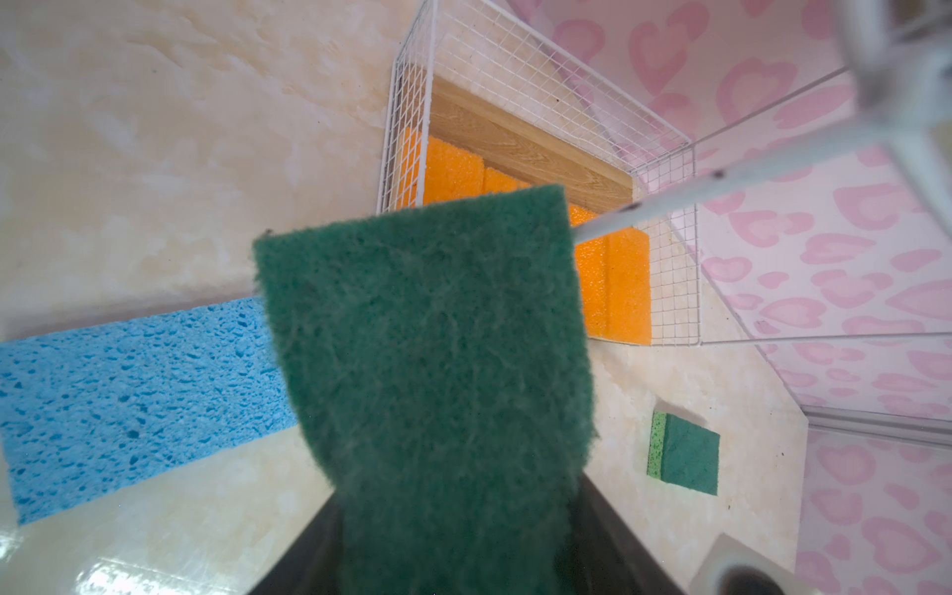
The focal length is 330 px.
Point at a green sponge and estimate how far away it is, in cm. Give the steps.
Pixel: (685, 445)
Endpoints: (676, 483), (693, 423)
Span in pixels = sqrt((693 - 676)^2 + (483 - 423)^2) = 62 px
Actual span: about 6.9 cm
Distance from the camera = focal length * actual span / span in pixels = 330 * 6.9 / 62 = 36.7 cm
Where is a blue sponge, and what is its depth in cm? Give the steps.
Pixel: (124, 399)
Endpoints: (112, 323), (158, 473)
Span in pixels = sqrt((158 - 112)^2 + (473 - 323)^2) = 157 px
Actual span: about 7.4 cm
Distance from the camera = focal length * actual span / span in pixels = 330 * 7.4 / 157 = 15.6 cm
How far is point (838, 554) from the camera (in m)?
0.553
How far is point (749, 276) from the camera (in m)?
0.503
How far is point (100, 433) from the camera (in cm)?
16.0
